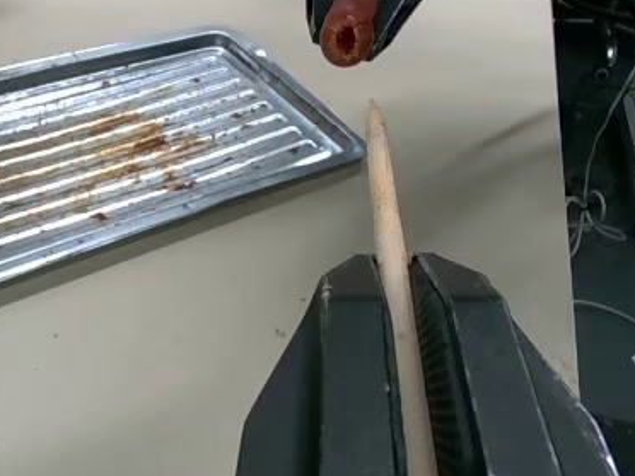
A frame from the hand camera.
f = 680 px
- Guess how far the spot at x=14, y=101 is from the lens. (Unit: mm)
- Depth: 333 mm.
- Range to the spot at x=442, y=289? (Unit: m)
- It's 0.082 m away.
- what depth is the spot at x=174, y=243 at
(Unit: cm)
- The spot at x=174, y=243 sits about 26.6 cm away.
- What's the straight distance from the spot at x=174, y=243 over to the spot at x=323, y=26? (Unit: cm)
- About 10.7 cm, straight-line.
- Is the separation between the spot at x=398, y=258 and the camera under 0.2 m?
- yes
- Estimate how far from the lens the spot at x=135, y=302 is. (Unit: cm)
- Close to 23.9 cm.
